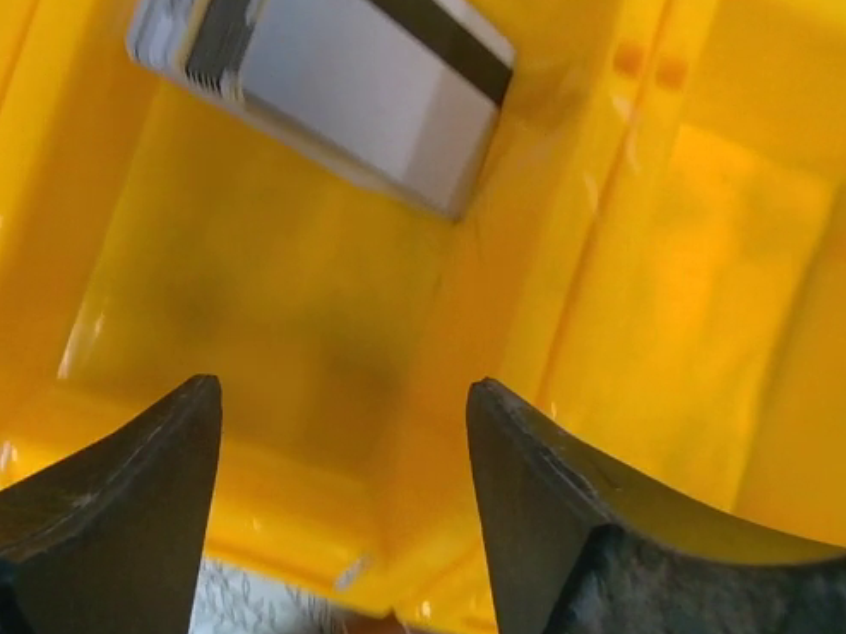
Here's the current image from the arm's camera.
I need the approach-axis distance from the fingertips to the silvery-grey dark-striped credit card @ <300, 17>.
Roughly 7.7 centimetres.
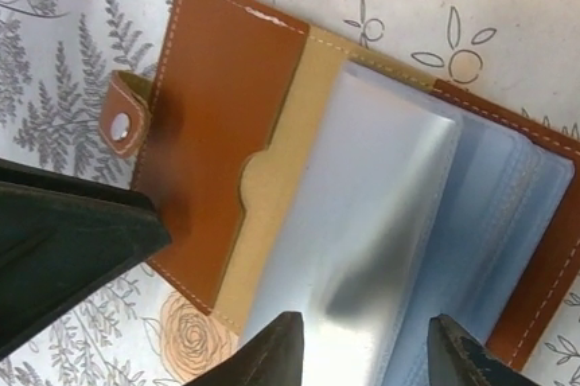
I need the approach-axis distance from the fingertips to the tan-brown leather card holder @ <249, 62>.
Roughly 8.6 centimetres.
